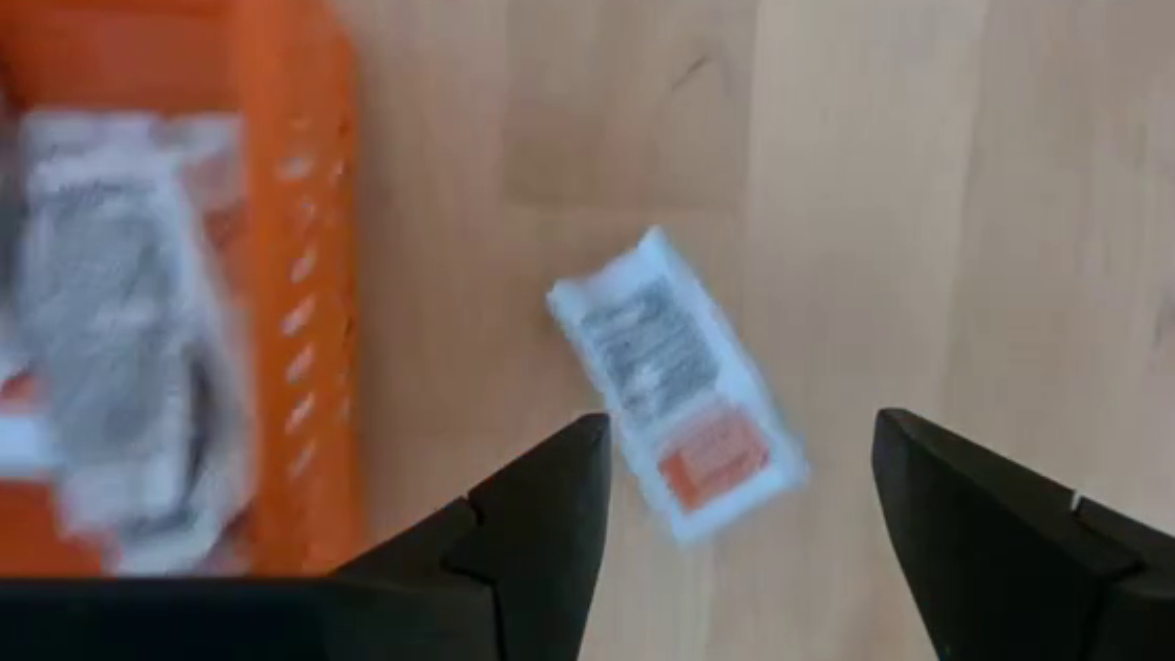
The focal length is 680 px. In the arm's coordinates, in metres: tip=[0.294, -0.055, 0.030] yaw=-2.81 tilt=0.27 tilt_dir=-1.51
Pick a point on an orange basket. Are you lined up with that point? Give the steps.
Orange basket: at (284, 192)
Where the gripper would land: (714, 396)
Gap right in the image ≈ -0.059 m
Gap up in the image ≈ 0.036 m
Image right, in the arm's axes = (cos(yaw), sin(yaw)) = (cos(-2.81), sin(-2.81)) = (-0.946, -0.326)
Image up, in the arm's axes = (-sin(yaw), cos(yaw)) = (0.326, -0.946)
Move = gap right * image right + gap up * image up = -0.059 * (-0.946, -0.326) + 0.036 * (0.326, -0.946) = (0.068, -0.015) m
Target = tip + move = (0.294, -0.055) + (0.068, -0.015) = (0.362, -0.070) m
Distance to move = sqrt(0.068^2 + (-0.015)^2) = 0.070 m
Lined up (within 0.02 m)? 0.070 >= 0.02, so no
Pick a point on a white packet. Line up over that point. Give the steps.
White packet: at (676, 387)
Where the gripper would land: (714, 396)
Gap right in the image ≈ -0.008 m
Gap up in the image ≈ 0.002 m
Image right, in the arm's axes = (cos(yaw), sin(yaw)) = (cos(-2.81), sin(-2.81)) = (-0.946, -0.326)
Image up, in the arm's axes = (-sin(yaw), cos(yaw)) = (0.326, -0.946)
Move = gap right * image right + gap up * image up = -0.008 * (-0.946, -0.326) + 0.002 * (0.326, -0.946) = (0.008, 0.001) m
Target = tip + move = (0.294, -0.055) + (0.008, 0.001) = (0.302, -0.054) m
Distance to move = sqrt(0.008^2 + 0.001^2) = 0.008 m
Already lined up (within 0.02 m)? 0.008 < 0.02, so yes
